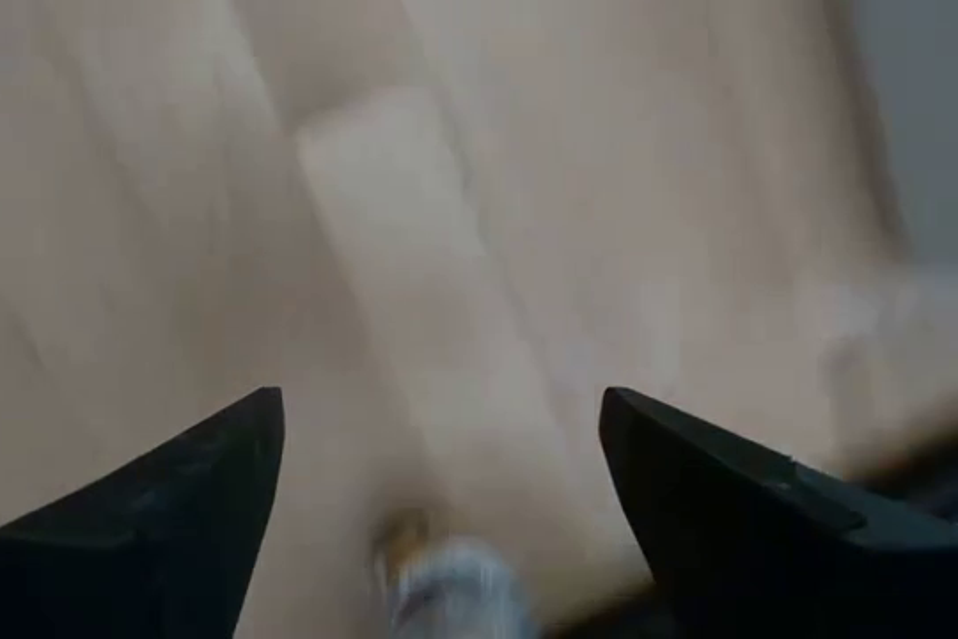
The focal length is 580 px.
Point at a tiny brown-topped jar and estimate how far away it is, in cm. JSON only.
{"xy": [439, 586], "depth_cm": 18.3}
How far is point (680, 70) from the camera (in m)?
0.188
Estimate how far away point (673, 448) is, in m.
0.087
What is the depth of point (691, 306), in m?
0.195
